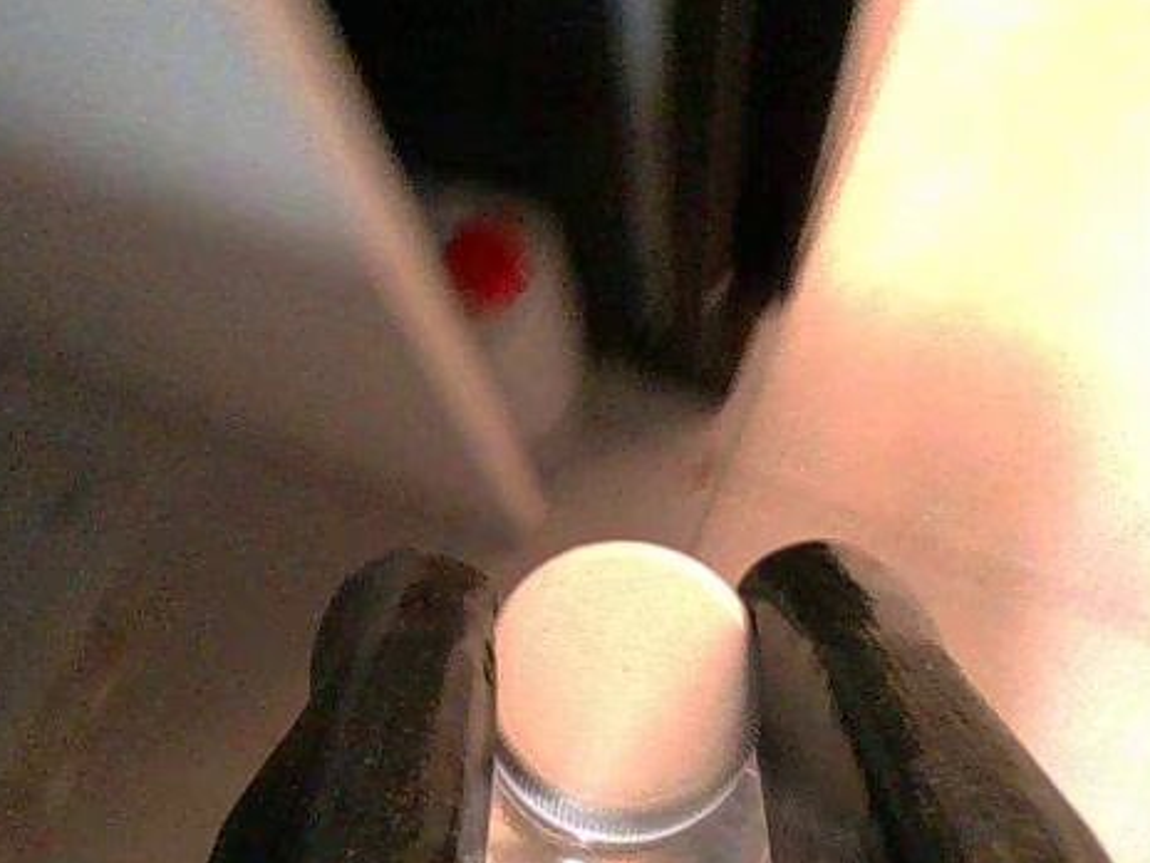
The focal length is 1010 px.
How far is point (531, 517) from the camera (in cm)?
70.3
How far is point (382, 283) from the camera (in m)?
0.35
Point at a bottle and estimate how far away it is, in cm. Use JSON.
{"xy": [628, 836], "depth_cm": 9.5}
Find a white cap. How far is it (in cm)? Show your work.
Pixel: (623, 643)
Endpoints: (624, 541), (624, 841)
Apparent size = 841 − 541 = 300 px
True size ≈ 2.8 cm
Depth = focal length × true size / apparent size = 1010 × 2.8 / 300 = 9.4 cm
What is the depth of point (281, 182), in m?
0.29
